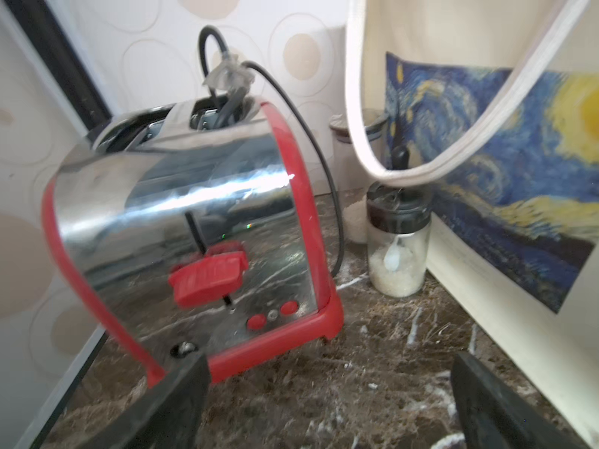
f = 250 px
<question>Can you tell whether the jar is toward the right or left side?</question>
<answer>right</answer>
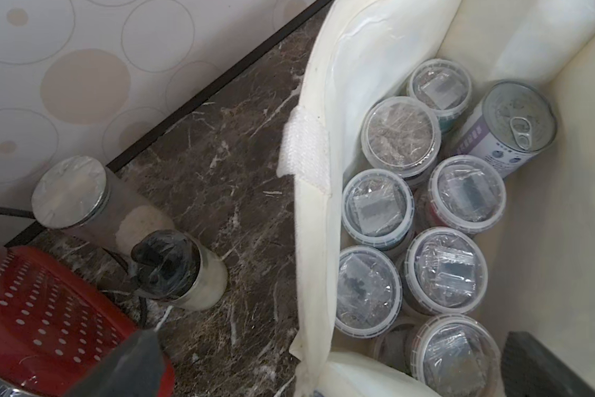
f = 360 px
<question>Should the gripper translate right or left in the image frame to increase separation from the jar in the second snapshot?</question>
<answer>right</answer>
